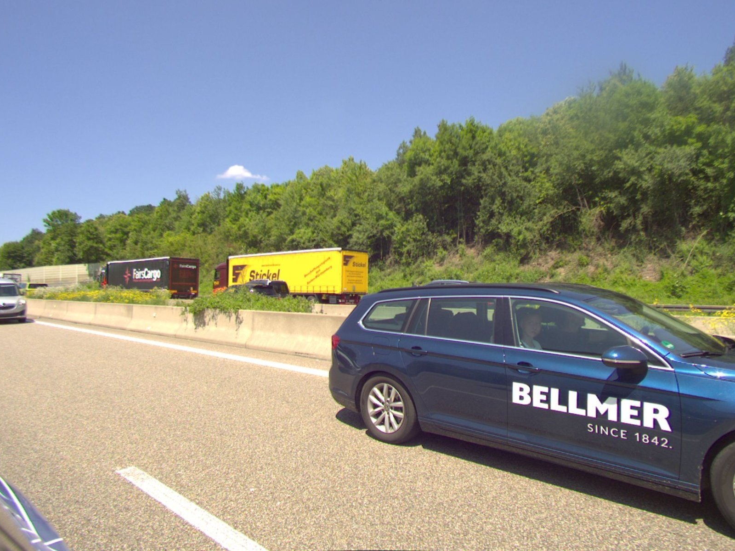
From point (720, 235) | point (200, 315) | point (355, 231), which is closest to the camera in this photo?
point (200, 315)

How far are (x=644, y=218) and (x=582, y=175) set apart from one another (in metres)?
6.49

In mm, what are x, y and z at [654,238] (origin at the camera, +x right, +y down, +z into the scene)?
(19142, -2426, 30001)

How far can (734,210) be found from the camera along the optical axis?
27116 mm

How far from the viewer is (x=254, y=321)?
35.0 feet

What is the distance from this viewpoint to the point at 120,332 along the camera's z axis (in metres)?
15.2

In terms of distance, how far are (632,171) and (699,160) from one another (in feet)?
12.8

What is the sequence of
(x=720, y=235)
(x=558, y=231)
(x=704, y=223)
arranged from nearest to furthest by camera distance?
1. (x=720, y=235)
2. (x=704, y=223)
3. (x=558, y=231)

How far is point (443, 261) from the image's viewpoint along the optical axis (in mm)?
41913

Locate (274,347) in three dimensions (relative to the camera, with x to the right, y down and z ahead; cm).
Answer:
(-196, 148, 976)

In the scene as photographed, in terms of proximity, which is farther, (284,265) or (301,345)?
(284,265)

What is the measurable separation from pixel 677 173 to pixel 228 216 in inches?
2585

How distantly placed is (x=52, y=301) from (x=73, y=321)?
428 cm

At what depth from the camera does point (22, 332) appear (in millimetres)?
15810

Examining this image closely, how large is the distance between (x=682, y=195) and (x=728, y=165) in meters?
3.58

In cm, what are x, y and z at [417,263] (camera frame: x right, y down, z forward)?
(456, -109, 4138)

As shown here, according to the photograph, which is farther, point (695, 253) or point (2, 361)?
point (695, 253)

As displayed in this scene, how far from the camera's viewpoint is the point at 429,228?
43.9 metres

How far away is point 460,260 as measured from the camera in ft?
133

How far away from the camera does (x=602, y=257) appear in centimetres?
3264

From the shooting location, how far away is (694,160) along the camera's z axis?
2921cm

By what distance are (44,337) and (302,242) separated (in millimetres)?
37339

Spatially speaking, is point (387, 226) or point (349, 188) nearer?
point (387, 226)
